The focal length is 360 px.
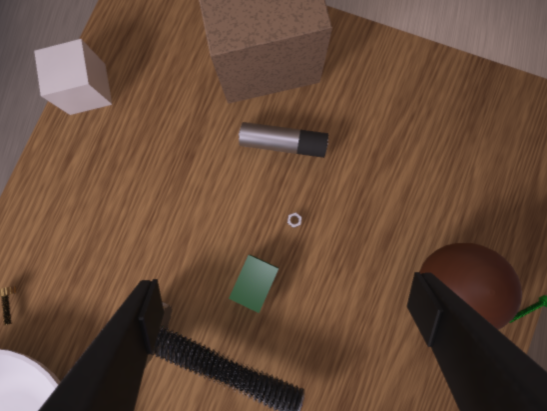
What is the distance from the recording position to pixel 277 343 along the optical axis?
259mm

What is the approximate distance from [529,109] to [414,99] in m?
0.084

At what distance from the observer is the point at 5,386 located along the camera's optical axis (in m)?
0.255

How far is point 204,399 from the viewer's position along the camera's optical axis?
0.255 meters

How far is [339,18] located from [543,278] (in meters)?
0.246

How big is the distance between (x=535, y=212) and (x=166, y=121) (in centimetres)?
28.6

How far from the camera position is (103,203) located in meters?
0.275

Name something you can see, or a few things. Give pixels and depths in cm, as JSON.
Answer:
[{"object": "block", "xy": [254, 283], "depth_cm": 24.6}, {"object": "bolt", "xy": [226, 370], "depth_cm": 23.0}, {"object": "battery", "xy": [283, 139], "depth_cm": 25.9}, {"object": "box", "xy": [268, 35], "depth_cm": 21.3}, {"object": "nut", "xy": [297, 216], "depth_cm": 26.5}, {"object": "ball", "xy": [478, 279], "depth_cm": 20.8}]

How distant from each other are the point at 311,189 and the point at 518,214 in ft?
0.491

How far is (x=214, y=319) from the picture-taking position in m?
0.262

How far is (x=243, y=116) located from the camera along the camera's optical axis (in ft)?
0.922

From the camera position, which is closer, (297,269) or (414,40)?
(297,269)

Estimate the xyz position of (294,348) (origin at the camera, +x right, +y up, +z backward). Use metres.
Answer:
(0.015, -0.103, -0.258)

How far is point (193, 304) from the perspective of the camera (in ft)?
0.865

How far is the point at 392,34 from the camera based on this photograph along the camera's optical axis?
28.7cm

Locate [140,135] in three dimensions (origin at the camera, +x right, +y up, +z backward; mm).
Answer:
(-108, 56, -281)
